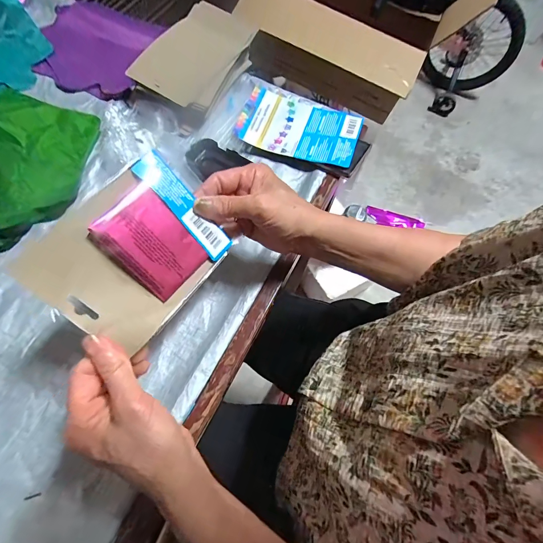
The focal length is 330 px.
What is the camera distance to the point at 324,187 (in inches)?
19.17

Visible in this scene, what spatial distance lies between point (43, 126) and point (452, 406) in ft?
2.044

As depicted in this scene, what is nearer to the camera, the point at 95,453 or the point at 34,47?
the point at 95,453

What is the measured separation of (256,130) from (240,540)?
0.491 metres

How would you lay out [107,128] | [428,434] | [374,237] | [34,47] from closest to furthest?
[428,434]
[374,237]
[107,128]
[34,47]

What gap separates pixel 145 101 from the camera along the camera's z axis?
503 mm

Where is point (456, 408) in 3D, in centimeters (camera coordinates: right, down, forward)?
(12.4, 9.2, 22.1)

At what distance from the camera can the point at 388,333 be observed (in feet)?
1.059

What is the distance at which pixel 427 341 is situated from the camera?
271 mm

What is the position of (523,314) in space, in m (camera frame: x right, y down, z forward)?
(0.172, 0.029, 0.223)

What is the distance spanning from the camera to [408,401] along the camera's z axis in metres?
0.250

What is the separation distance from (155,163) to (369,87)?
0.931 m

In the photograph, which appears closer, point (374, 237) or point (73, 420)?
point (73, 420)

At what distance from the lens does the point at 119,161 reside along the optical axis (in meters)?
0.451

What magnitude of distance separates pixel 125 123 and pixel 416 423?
523 millimetres

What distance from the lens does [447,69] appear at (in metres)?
1.813

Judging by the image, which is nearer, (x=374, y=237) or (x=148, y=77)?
(x=374, y=237)

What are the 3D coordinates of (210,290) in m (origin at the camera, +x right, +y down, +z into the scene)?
(-0.077, 0.024, 0.416)

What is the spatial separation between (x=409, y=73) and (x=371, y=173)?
53.4cm

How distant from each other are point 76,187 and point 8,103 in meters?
0.204

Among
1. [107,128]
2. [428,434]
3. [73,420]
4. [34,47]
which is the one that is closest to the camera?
[428,434]

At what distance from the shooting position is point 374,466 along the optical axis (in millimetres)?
241

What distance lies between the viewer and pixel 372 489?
0.232 m
